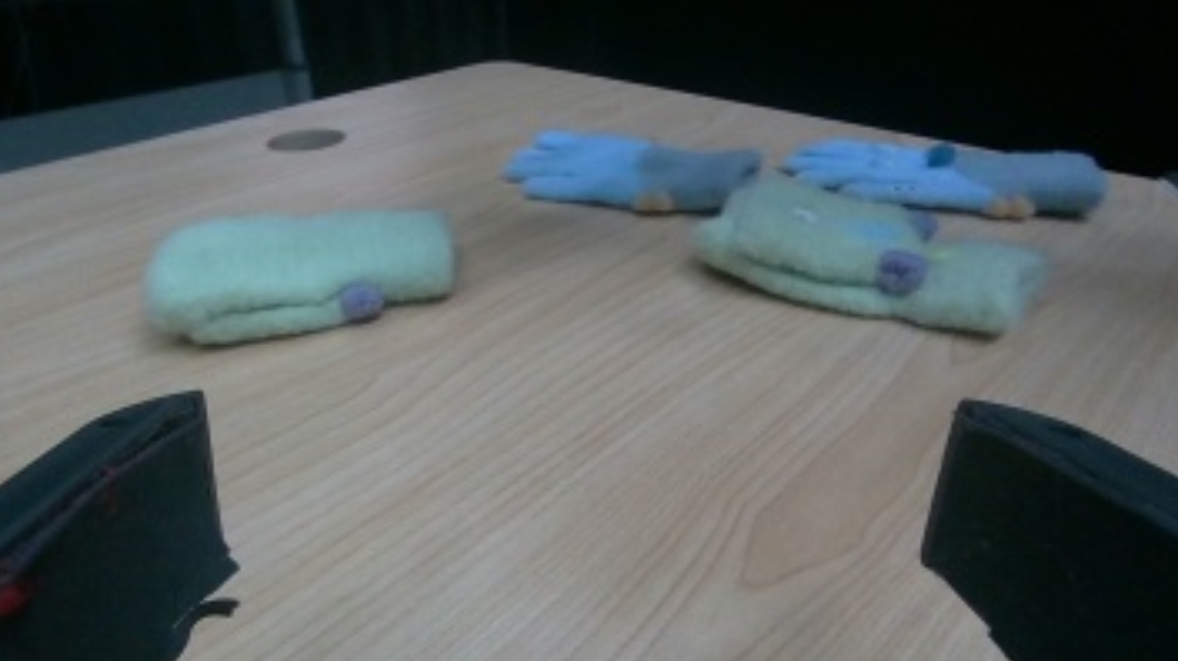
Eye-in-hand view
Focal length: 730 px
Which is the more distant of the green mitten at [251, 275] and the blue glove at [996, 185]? The blue glove.
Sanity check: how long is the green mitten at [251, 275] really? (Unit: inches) Roughly 4.2 in.
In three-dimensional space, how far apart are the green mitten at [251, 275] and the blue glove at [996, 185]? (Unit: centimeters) Roughly 33.0 cm.
